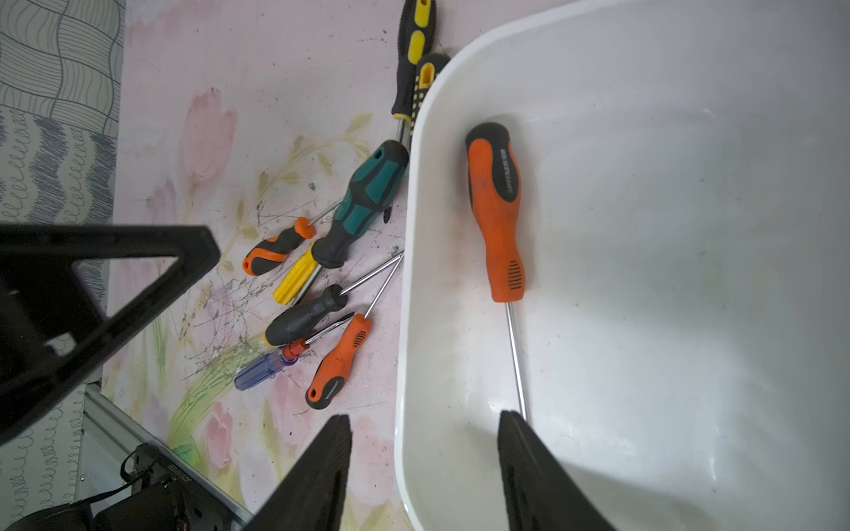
Query: How far apart sideways are the gripper tips and the screwdriver at (494, 170), and in what direction? (Unit: centimeters)
Result: 4.1 cm to the right.
Query: How far should I advance the hand so its fingertips are level with the screwdriver at (494, 170)? (Unit: centimeters)
Result: Approximately 11.2 cm.
